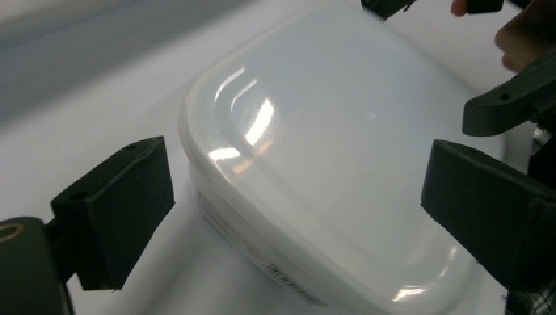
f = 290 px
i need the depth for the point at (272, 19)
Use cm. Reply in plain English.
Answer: The distance between the lens and the point at (272, 19) is 24 centimeters.
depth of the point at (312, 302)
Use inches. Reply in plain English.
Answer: From where the picture was taken, the point at (312, 302) is about 5 inches away.
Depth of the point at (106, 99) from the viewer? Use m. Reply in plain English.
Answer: The distance from the camera to the point at (106, 99) is 0.16 meters.
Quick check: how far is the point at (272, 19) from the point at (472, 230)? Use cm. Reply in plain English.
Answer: The estimated distance from the point at (472, 230) to the point at (272, 19) is 22 centimeters.
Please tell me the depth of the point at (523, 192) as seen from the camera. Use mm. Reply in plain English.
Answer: The depth of the point at (523, 192) is 63 millimeters.
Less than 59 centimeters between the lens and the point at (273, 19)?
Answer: yes
